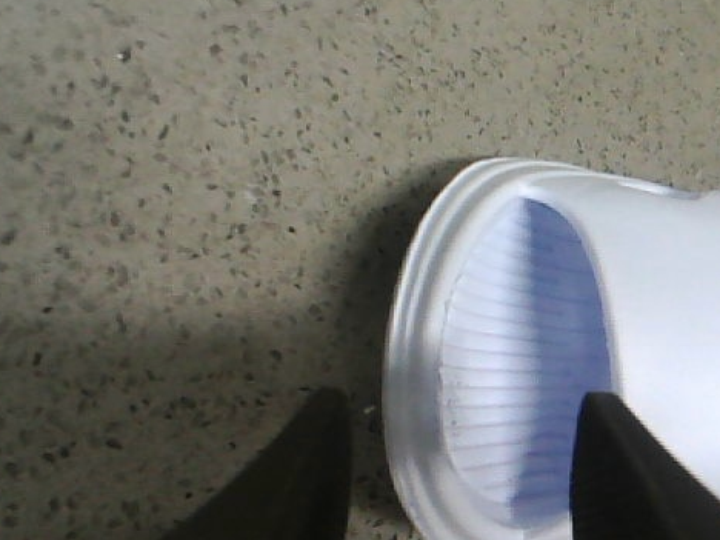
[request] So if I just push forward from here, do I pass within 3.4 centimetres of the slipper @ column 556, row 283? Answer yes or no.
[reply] yes
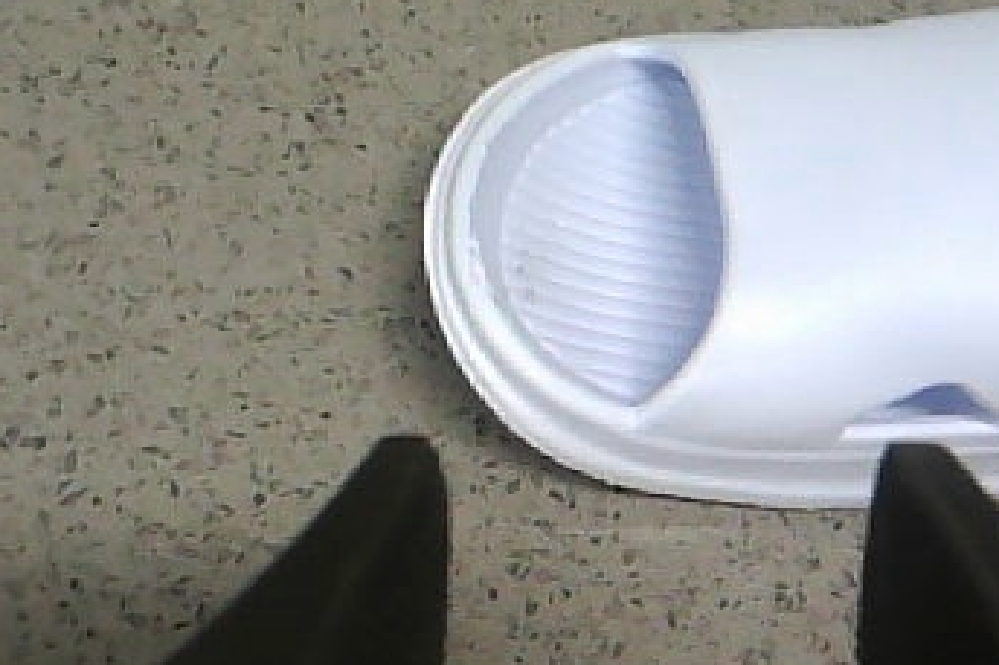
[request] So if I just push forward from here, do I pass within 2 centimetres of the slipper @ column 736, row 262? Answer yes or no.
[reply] no
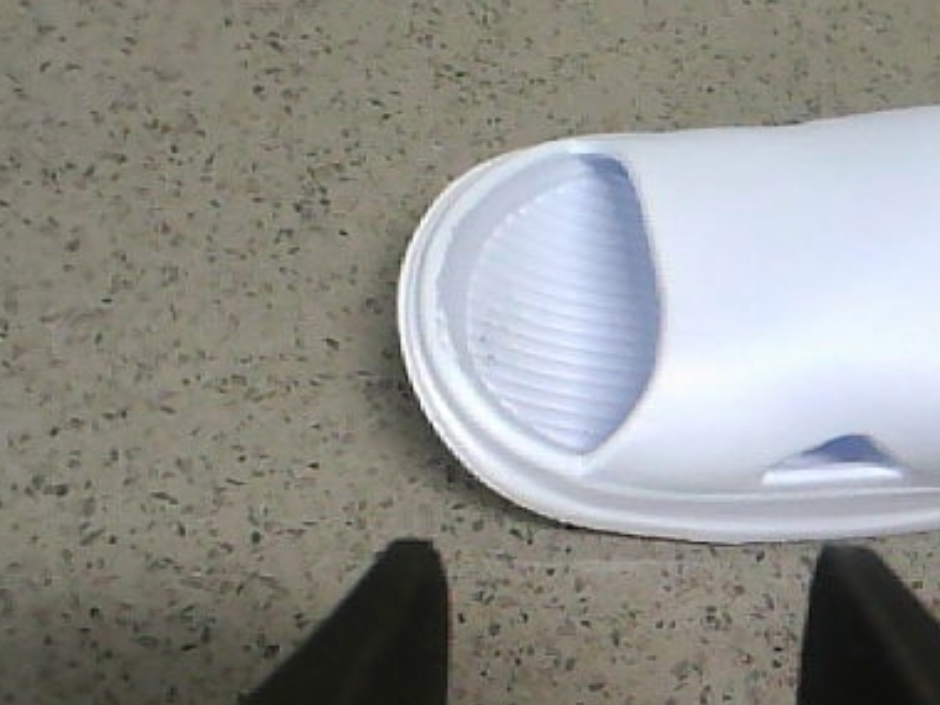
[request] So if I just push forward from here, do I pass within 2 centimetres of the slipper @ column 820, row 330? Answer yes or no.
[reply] no
